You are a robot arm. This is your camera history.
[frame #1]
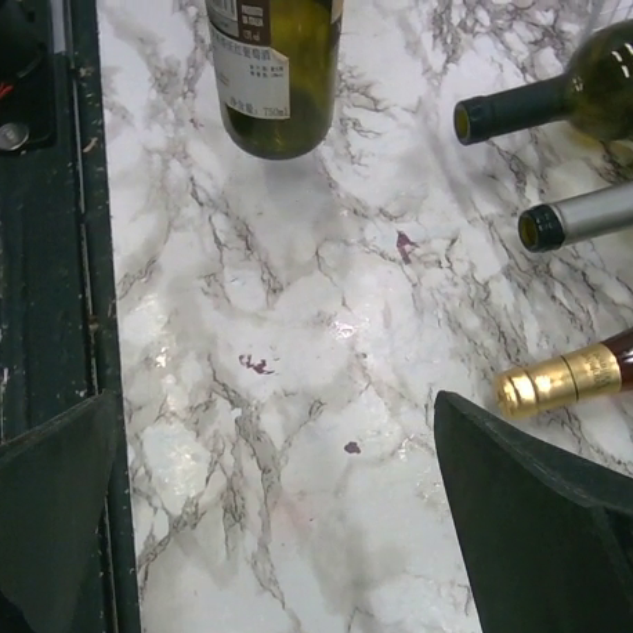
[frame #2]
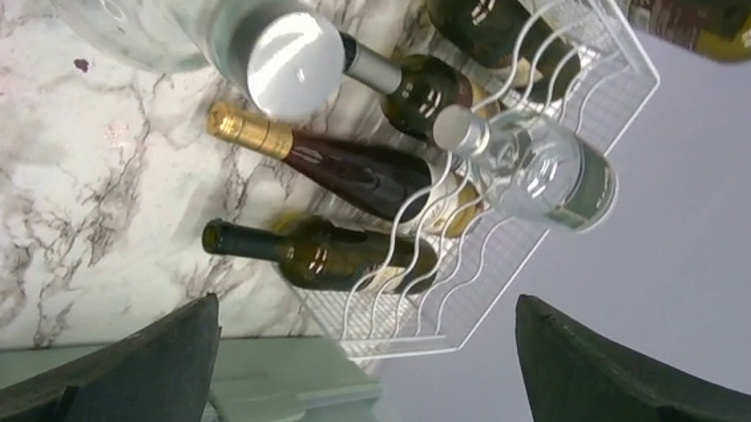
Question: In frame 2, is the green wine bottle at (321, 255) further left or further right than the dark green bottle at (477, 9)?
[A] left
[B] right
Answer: A

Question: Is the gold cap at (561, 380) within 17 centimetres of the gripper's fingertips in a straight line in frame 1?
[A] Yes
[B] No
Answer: B

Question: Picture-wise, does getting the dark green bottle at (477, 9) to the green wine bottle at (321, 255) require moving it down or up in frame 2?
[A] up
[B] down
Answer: B

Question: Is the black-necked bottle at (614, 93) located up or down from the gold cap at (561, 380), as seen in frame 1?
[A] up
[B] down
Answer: A

